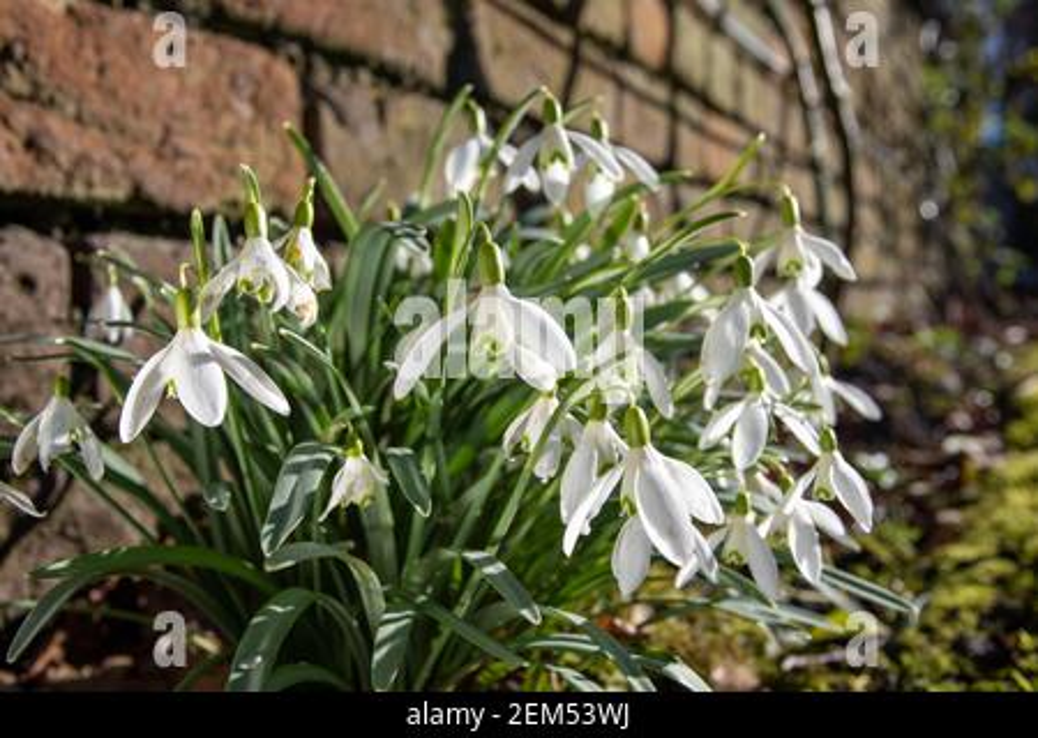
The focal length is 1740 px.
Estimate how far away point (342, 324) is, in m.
0.376
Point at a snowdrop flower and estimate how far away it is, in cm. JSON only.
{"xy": [653, 510], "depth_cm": 29.1}
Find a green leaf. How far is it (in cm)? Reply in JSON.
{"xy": [155, 561], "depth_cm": 32.9}
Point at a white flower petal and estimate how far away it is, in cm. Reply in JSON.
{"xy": [663, 513], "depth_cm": 29.1}
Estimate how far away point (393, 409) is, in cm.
36.9
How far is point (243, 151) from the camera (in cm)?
43.4
